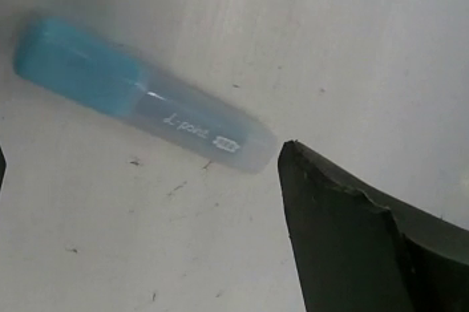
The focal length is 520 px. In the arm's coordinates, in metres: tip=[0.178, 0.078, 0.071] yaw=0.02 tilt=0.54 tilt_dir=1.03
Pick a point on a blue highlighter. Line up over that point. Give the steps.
Blue highlighter: at (61, 59)
Spot straight below the gripper: (109, 88)
Offset right in the image ≈ -0.016 m
Offset up in the image ≈ 0.012 m
Image right, in the arm's axes = (cos(yaw), sin(yaw)) = (cos(0.02), sin(0.02)) = (1.000, 0.020)
Image up, in the arm's axes = (-sin(yaw), cos(yaw)) = (-0.020, 1.000)
Move = offset right × image right + offset up × image up = -0.016 × (1.000, 0.020) + 0.012 × (-0.020, 1.000) = (-0.016, 0.012) m
New position = tip + move = (0.178, 0.078) + (-0.016, 0.012) = (0.162, 0.090) m
Length of the move = √((-0.016)² + 0.012²) = 0.02000 m
Lined up before moving (within 0.02 m)? 0.02000 ≥ 0.02, so no
